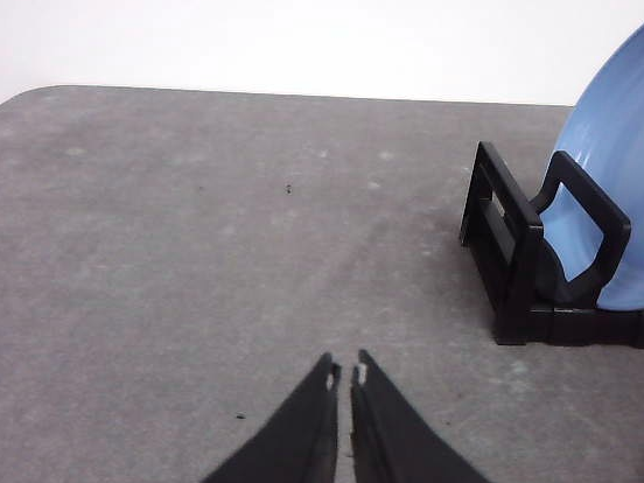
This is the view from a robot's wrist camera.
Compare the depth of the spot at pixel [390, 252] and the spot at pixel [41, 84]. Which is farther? the spot at pixel [41, 84]
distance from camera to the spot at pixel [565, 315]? roughly 29.9 centimeters
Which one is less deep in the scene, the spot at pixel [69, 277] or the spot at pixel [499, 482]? the spot at pixel [499, 482]
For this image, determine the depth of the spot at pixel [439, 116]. roughly 66.5 centimeters
